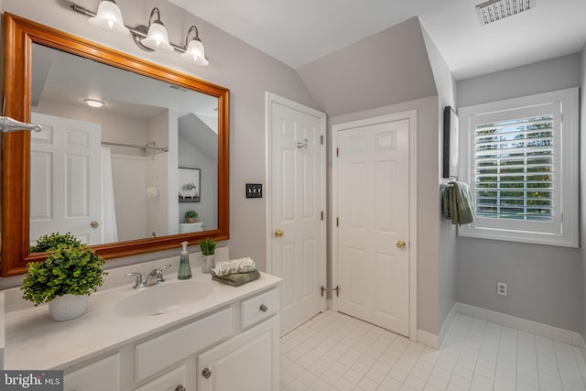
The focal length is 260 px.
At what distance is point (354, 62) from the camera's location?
85.0 inches

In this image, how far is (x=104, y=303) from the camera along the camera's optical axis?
1.16 meters

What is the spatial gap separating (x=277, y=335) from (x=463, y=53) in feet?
8.65

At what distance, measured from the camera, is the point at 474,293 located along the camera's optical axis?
267 cm

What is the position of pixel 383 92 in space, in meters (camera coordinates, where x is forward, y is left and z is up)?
(2.29, -0.80, 0.91)

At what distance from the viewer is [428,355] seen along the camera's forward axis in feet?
6.70

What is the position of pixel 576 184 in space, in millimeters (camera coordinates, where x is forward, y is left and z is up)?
(2145, -2363, 92)

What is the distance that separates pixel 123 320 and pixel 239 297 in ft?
1.57

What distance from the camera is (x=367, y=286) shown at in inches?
100

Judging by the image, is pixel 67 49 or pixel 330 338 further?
pixel 330 338

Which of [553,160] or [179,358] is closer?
[179,358]

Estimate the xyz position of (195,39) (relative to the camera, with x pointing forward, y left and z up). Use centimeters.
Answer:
(155, 59, 94)

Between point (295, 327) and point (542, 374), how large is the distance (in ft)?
6.09

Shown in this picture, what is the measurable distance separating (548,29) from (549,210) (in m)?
1.45

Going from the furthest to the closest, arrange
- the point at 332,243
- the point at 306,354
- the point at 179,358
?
1. the point at 332,243
2. the point at 306,354
3. the point at 179,358

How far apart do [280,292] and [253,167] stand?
113 centimetres

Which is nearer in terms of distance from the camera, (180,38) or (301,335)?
(180,38)

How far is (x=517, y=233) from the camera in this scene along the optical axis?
7.95 feet

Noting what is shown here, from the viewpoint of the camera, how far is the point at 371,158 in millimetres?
2488

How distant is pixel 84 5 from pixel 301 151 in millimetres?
1714

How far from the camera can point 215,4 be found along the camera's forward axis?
5.21ft

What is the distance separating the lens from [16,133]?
107 centimetres

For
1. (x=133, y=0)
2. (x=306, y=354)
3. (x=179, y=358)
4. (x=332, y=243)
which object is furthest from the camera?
(x=332, y=243)
